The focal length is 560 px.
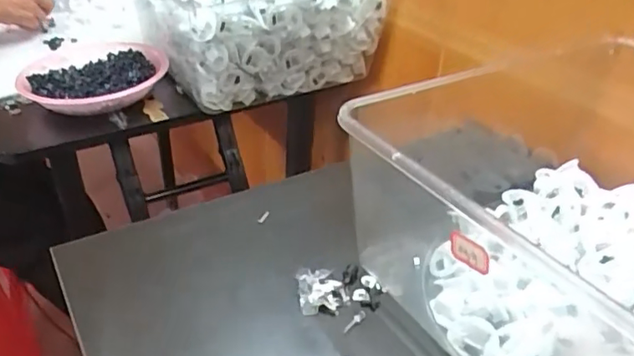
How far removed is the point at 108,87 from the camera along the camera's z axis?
693 millimetres

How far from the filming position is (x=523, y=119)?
2.184 feet

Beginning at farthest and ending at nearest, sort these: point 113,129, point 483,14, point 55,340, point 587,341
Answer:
point 55,340 → point 483,14 → point 113,129 → point 587,341

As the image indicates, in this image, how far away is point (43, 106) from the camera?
0.65 meters

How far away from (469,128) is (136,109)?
40.3cm

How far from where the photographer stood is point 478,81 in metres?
0.65

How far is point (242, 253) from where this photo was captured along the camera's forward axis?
0.48m

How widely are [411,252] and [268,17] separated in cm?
33.6

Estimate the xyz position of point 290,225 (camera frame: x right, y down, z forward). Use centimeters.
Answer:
(-2.6, 4.4, 51.8)

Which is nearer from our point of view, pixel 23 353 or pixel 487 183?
pixel 487 183

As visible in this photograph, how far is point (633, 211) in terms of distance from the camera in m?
0.50

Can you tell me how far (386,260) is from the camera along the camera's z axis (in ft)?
1.56

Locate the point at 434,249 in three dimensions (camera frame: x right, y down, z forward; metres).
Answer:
(0.095, 0.060, 0.482)

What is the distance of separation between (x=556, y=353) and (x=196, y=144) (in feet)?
3.45

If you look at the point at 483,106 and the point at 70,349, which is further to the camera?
the point at 70,349

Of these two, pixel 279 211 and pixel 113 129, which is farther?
pixel 113 129

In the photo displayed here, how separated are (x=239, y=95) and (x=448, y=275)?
354 mm

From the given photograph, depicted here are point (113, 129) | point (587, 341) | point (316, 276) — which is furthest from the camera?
point (113, 129)

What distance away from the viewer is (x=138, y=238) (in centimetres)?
48.8

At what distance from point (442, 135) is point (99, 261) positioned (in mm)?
427

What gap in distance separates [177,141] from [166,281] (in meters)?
0.92

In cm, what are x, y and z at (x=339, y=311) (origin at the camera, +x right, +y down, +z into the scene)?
(1.6, 10.4, 43.5)

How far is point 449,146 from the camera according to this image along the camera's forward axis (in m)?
0.67
